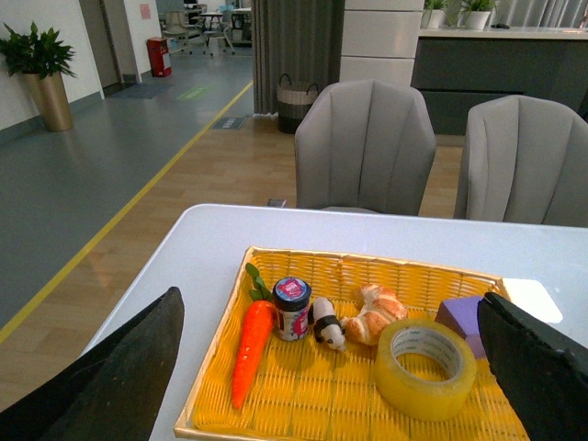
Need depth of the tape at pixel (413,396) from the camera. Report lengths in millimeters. 395mm.
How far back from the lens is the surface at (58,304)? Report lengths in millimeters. I'd say 1586mm.
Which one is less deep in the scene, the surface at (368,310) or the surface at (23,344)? The surface at (368,310) is closest.
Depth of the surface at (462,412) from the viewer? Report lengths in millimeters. The surface at (462,412) sits about 420mm away.
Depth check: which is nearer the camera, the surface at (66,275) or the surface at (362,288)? the surface at (362,288)
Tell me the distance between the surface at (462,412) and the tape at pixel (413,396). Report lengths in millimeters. ~76mm
